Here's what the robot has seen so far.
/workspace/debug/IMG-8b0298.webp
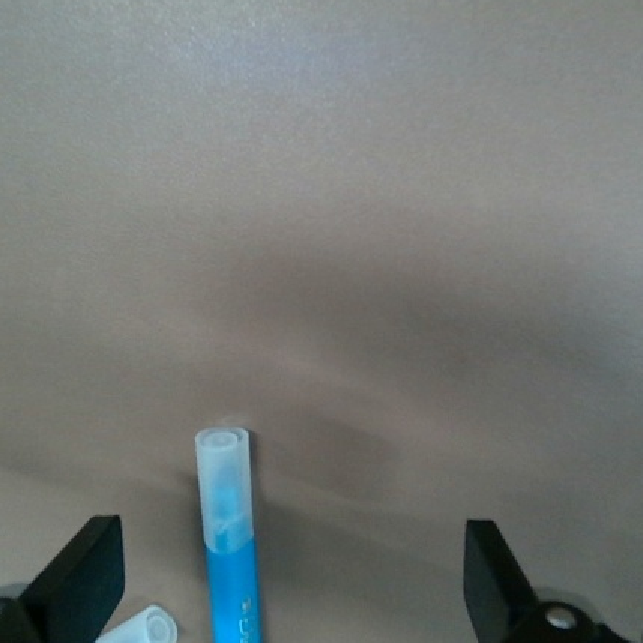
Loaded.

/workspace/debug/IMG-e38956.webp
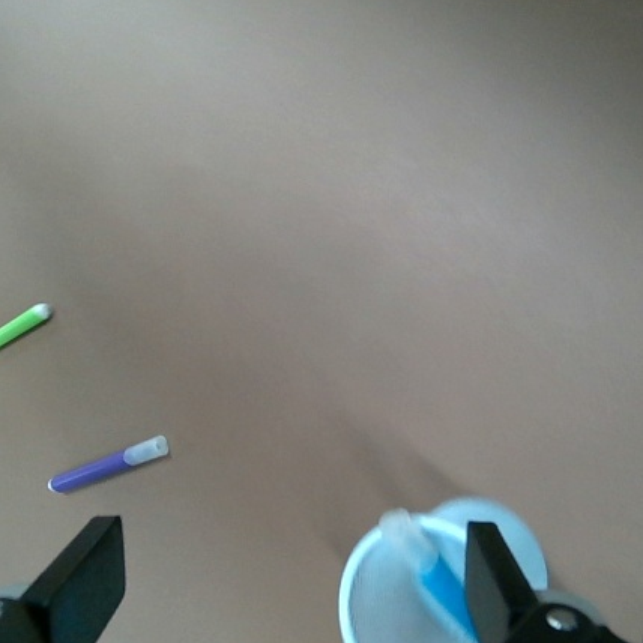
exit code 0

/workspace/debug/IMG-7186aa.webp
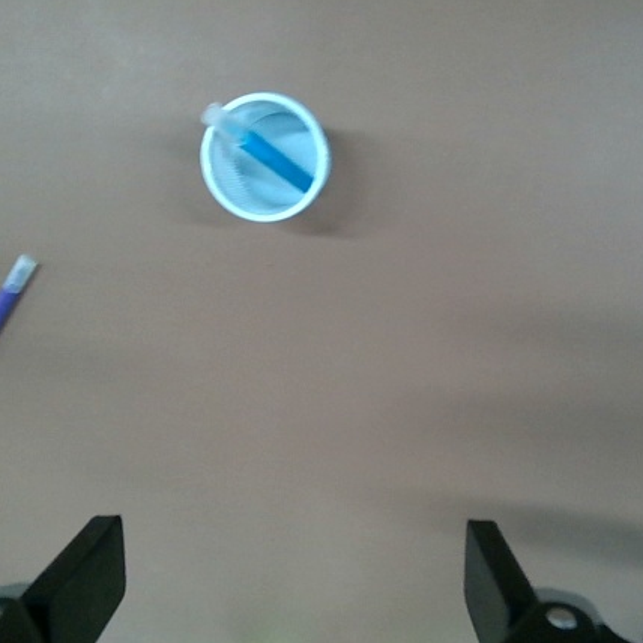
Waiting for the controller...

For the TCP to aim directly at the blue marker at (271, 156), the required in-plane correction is 2 inches left and 6 inches up.
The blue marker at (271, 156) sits 18 inches from the camera.
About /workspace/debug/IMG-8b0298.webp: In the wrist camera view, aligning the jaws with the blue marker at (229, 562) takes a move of 1 inch left and 1 inch down.
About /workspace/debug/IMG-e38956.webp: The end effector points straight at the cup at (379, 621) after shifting 1 inch right and 4 inches down.
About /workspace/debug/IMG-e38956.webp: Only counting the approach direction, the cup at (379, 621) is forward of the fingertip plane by 5 inches.
